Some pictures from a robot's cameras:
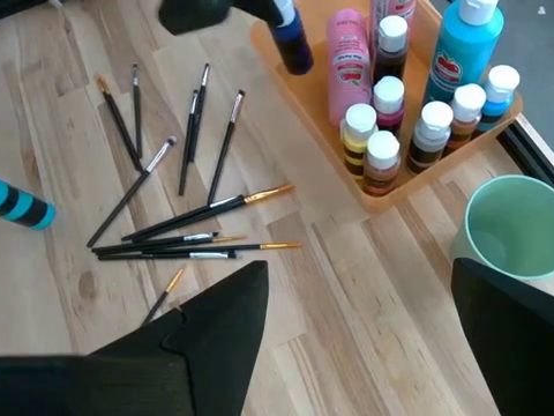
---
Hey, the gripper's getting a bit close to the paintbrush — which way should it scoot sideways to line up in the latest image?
Left
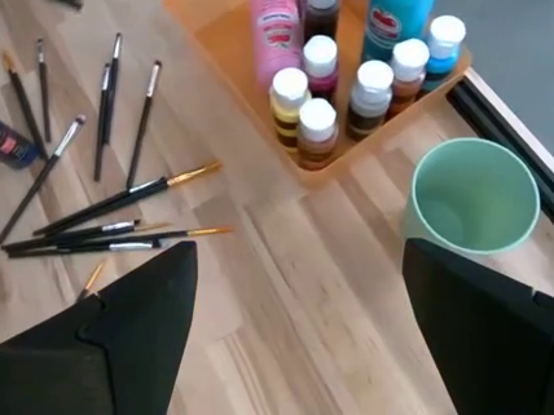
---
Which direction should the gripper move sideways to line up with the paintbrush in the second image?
Left
